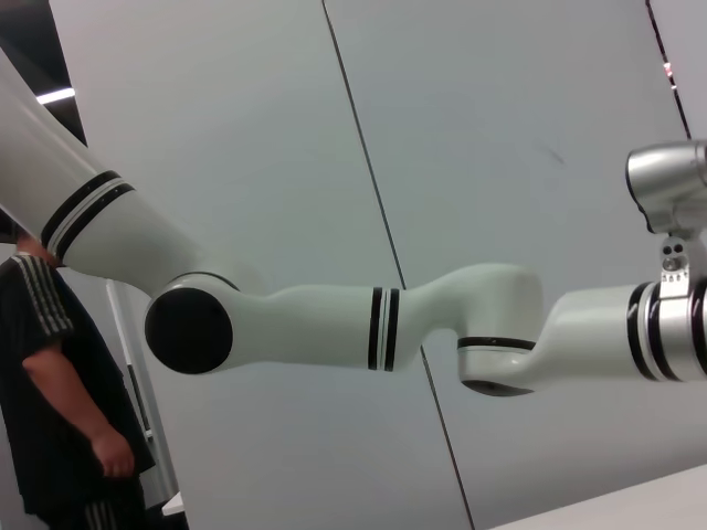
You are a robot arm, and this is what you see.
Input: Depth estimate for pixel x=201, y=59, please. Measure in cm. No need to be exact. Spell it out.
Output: ninety-three centimetres
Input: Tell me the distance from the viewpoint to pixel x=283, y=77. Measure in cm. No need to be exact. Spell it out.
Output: ninety-two centimetres
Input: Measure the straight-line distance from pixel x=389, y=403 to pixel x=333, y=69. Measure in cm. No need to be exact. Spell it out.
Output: forty-six centimetres
